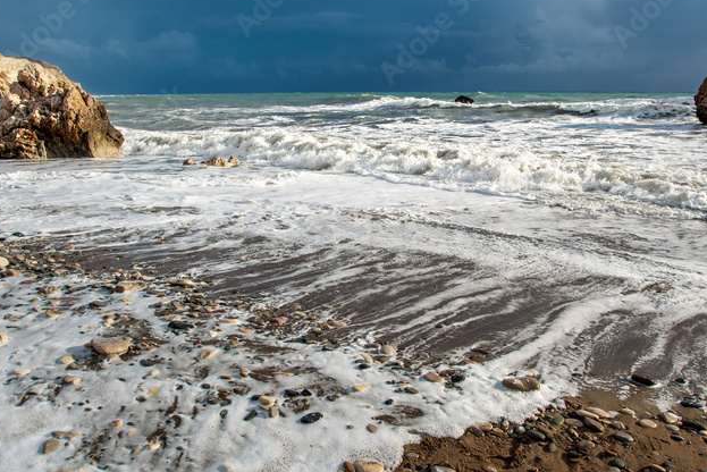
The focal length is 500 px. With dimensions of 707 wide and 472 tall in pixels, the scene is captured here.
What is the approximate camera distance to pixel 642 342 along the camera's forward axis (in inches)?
115

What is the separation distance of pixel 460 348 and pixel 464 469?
96cm

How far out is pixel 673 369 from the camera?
8.71 feet

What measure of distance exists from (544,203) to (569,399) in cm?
444

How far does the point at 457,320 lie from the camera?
3206 millimetres

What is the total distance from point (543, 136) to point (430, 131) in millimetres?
4163

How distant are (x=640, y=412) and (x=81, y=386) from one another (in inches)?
101

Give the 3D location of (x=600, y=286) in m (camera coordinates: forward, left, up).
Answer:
(3.72, -1.86, -0.37)

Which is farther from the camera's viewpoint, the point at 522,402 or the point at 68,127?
the point at 68,127

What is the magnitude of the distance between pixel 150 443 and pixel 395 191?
224 inches

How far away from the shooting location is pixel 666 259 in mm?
4325

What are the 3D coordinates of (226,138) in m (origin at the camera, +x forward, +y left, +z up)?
(13.09, 3.34, 2.60)

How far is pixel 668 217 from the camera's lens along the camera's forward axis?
18.8ft

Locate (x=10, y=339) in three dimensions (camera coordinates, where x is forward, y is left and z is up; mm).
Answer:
(2811, 1852, -551)

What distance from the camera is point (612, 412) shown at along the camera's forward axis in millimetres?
2289

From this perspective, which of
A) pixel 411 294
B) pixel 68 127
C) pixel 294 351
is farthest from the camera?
pixel 68 127

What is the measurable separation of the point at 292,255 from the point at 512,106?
25.9 meters

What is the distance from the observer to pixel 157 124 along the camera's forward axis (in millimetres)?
21527

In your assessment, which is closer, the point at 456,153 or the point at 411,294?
the point at 411,294

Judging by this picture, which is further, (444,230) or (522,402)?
(444,230)

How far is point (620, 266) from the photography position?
415 cm

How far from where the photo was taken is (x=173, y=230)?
5.16 meters

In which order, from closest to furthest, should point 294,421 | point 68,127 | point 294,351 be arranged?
1. point 294,421
2. point 294,351
3. point 68,127
